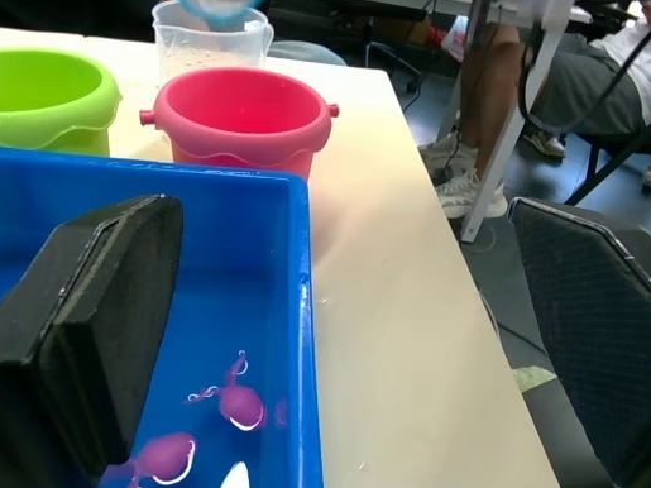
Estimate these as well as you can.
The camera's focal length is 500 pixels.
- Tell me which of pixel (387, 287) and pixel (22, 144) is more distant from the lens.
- pixel (387, 287)
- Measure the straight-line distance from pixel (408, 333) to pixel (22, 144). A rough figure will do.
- 25 centimeters
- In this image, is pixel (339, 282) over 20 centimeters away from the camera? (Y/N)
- Y
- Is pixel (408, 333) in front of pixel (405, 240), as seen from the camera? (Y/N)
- Y
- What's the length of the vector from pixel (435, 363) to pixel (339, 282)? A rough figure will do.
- 8 centimeters
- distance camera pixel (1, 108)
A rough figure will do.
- 34 centimeters
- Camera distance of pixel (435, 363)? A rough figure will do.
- 29 centimeters
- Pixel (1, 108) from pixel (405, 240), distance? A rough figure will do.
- 31 centimeters
